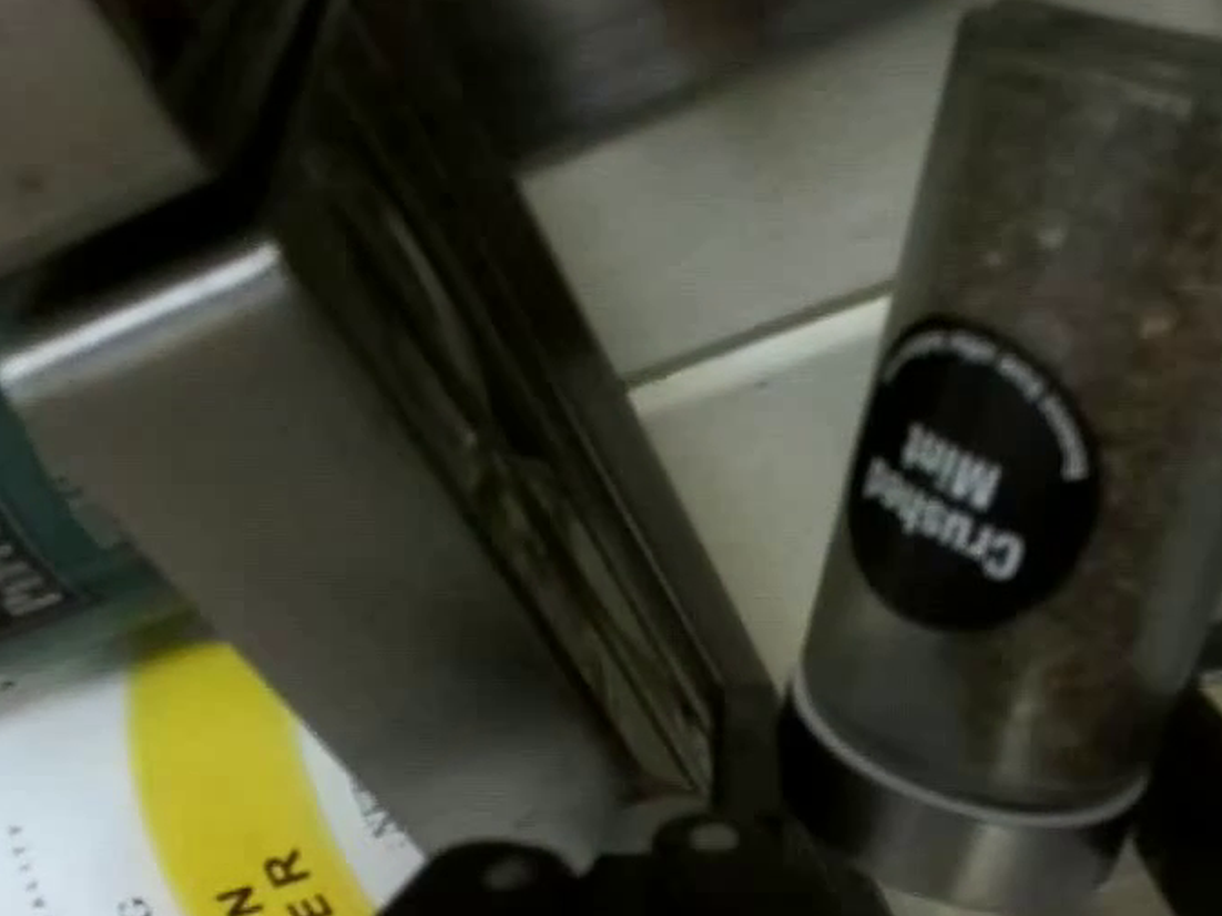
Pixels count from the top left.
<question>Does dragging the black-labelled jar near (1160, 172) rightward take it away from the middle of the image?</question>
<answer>yes</answer>
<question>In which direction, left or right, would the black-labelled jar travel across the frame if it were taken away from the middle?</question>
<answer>right</answer>
